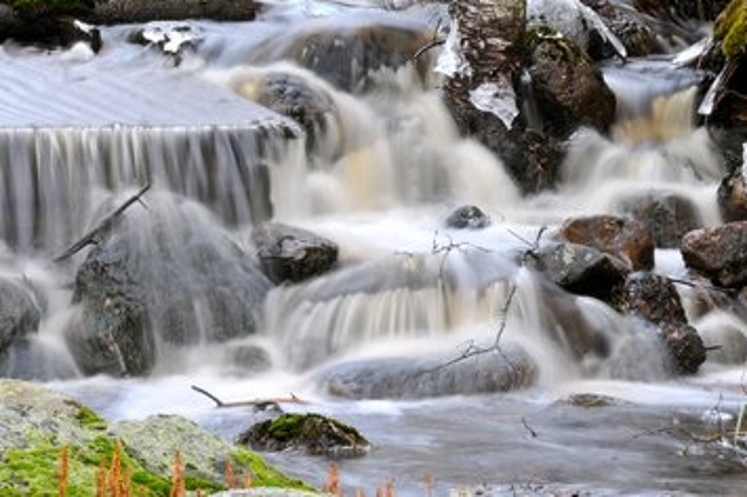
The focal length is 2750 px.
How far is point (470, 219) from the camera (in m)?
15.593
